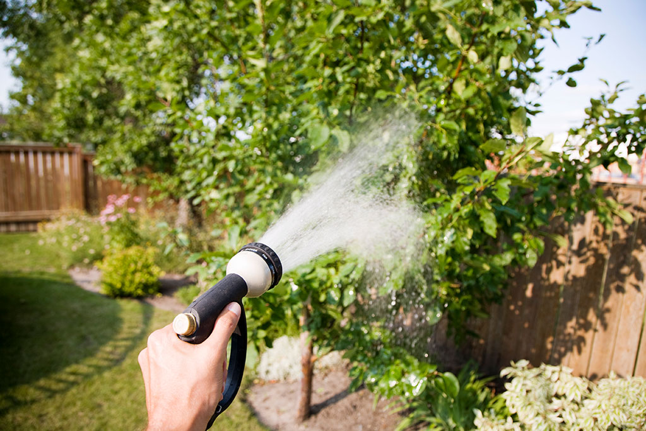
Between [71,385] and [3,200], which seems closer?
[71,385]

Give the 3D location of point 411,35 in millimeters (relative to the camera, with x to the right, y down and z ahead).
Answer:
(503, -1027, 2211)

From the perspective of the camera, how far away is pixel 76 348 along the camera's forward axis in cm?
371

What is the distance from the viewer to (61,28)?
6781 mm

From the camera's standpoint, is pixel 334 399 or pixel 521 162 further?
pixel 334 399

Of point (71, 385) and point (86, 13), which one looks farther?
point (86, 13)

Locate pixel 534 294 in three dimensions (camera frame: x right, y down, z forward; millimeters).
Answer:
(1686, 628, 3084)

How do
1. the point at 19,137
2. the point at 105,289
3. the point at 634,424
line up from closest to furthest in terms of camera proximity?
the point at 634,424, the point at 105,289, the point at 19,137

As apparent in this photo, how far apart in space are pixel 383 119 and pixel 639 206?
6.27 ft

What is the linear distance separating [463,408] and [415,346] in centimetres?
47

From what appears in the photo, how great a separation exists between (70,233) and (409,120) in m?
7.16

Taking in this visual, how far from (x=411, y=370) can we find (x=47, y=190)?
11.3 meters

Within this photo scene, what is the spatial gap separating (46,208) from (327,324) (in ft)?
34.8

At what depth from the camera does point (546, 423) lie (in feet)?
6.13

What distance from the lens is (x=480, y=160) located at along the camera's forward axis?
1.98 metres

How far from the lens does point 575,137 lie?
1841 millimetres

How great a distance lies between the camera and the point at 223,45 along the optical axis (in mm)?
2236

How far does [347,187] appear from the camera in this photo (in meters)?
1.93

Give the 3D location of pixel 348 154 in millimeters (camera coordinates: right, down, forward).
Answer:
(136, -326, 2062)

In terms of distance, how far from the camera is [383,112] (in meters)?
2.16

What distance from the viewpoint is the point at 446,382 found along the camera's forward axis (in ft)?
6.11

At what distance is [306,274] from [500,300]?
1470 millimetres

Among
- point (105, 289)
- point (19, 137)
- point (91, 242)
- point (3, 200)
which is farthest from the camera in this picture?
point (19, 137)
